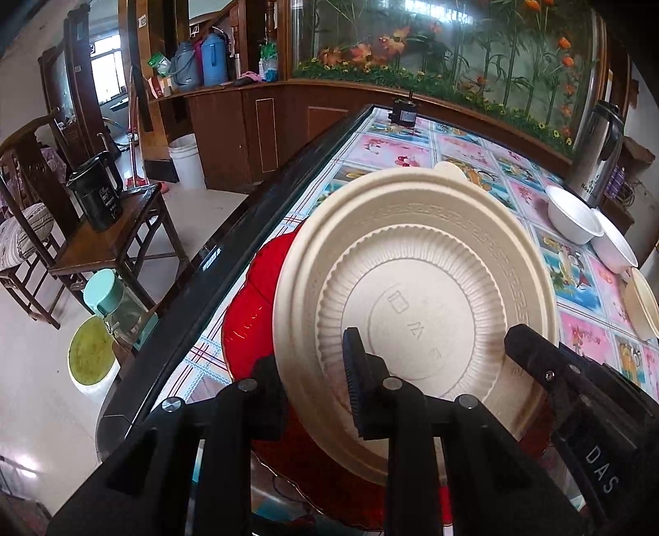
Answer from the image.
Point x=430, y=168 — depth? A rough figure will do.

34 centimetres.

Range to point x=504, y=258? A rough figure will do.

12 centimetres.

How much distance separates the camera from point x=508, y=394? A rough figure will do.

10 centimetres.

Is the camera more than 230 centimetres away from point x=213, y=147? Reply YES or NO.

NO.

